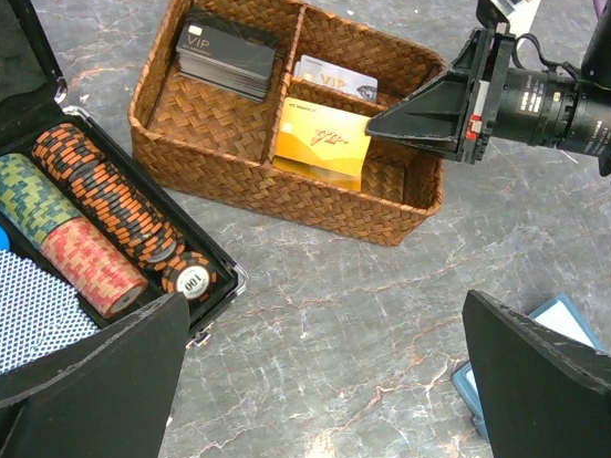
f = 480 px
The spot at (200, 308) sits 361 millimetres from the camera.
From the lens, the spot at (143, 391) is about 113 millimetres away.
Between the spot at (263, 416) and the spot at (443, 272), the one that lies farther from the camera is the spot at (443, 272).
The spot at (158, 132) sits 440 millimetres from the camera.
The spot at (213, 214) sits 430 millimetres from the camera.
